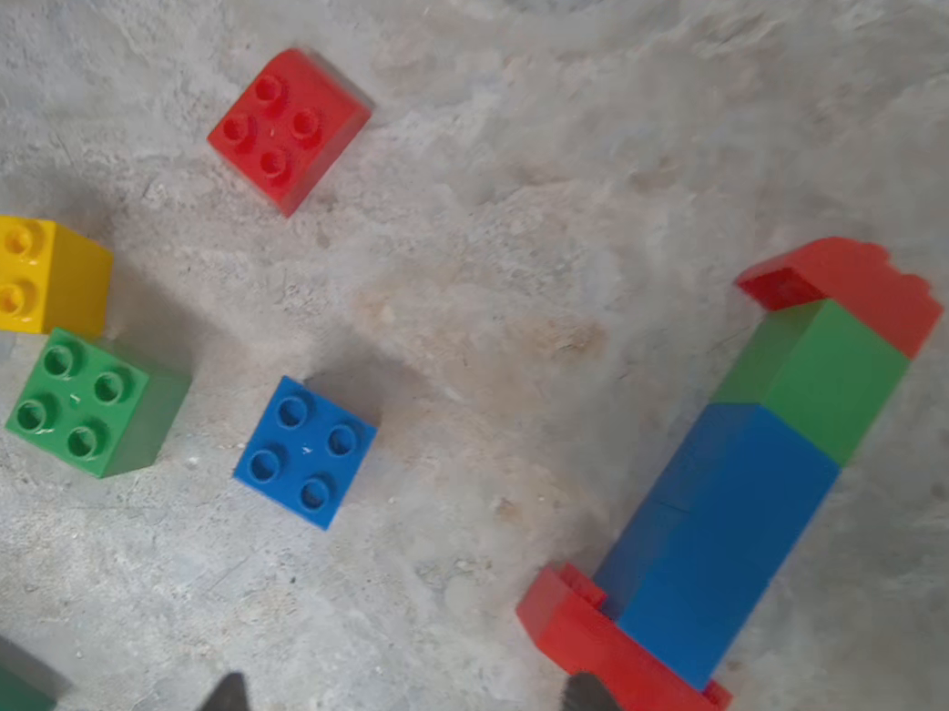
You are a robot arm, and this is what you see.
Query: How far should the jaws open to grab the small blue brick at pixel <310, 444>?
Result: Roughly 31 mm.
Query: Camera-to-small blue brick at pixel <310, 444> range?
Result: It's 180 mm away.
